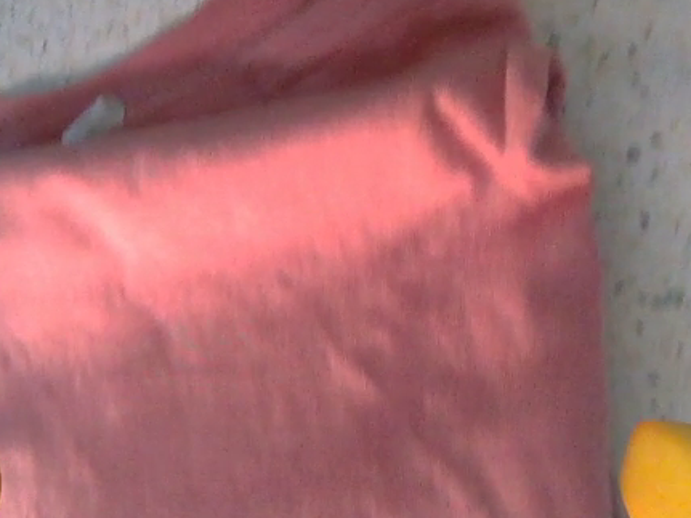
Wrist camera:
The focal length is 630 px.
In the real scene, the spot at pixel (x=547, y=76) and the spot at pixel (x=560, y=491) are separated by 91 mm, point to point.
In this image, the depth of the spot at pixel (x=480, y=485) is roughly 146 mm.
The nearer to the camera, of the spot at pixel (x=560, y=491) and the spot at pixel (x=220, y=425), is the spot at pixel (x=560, y=491).
